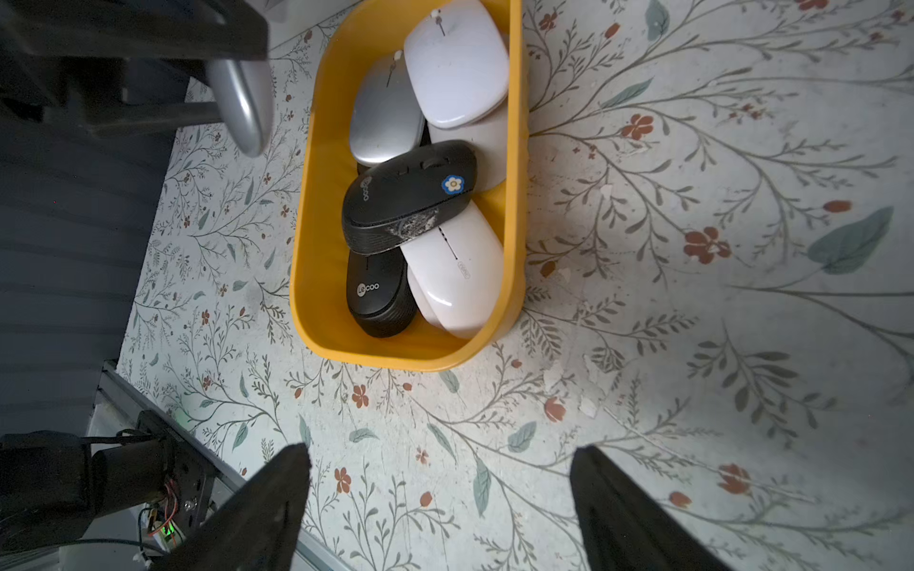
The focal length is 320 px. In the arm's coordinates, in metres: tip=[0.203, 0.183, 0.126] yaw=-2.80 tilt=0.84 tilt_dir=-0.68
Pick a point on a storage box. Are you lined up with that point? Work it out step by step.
Storage box: pixel (379, 24)
Going straight down, the gripper lands at: (542, 410)
Gap right in the picture ≈ -0.091 m
Gap up in the picture ≈ 0.256 m
Picture right, in the arm's axes = (cos(yaw), sin(yaw)) = (cos(-2.80), sin(-2.80)) = (-0.942, -0.335)
Picture up, in the arm's axes = (-sin(yaw), cos(yaw)) = (0.335, -0.942)
Move = gap right · picture right + gap up · picture up = -0.091 · (-0.942, -0.335) + 0.256 · (0.335, -0.942) = (0.171, -0.211) m
Goal = tip + move = (0.203, 0.183) + (0.171, -0.211) = (0.374, -0.028) m
Distance to move = √(0.171² + (-0.211)²) = 0.272 m
Lined up (within 0.02 m)? 0.272 ≥ 0.02, so no
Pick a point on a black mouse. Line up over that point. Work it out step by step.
Black mouse: pixel (411, 193)
Going straight down, the gripper lands at: (542, 410)
Gap right in the picture ≈ -0.051 m
Gap up in the picture ≈ 0.115 m
Picture right, in the arm's axes = (cos(yaw), sin(yaw)) = (cos(-2.80), sin(-2.80)) = (-0.942, -0.335)
Picture up, in the arm's axes = (-sin(yaw), cos(yaw)) = (0.335, -0.942)
Move = gap right · picture right + gap up · picture up = -0.051 · (-0.942, -0.335) + 0.115 · (0.335, -0.942) = (0.087, -0.091) m
Goal = tip + move = (0.203, 0.183) + (0.087, -0.091) = (0.290, 0.092) m
Distance to move = √(0.087² + (-0.091)²) = 0.126 m
Lined up already (within 0.02 m)? 0.126 ≥ 0.02, so no
